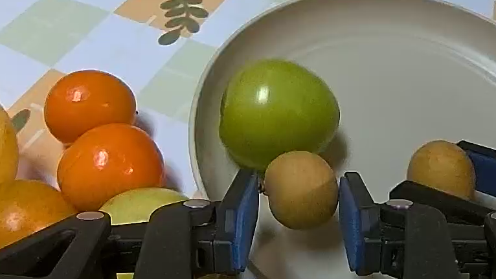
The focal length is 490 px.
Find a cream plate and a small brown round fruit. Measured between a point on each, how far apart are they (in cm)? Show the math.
Cream plate: pixel (468, 50), depth ≈ 26.7 cm
Small brown round fruit: pixel (301, 189), depth ≈ 14.7 cm
Difference in the image plane ≈ 10.8 cm
Depth difference = 26.7 - 14.7 = 12.0 cm
Total distance = sqrt(difference in the image plane^2 + depth difference^2) = sqrt(10.8^2 + 12.0^2) = 16.1 cm
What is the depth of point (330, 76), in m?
0.25
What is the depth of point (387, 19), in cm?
27.4
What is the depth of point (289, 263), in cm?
17.3
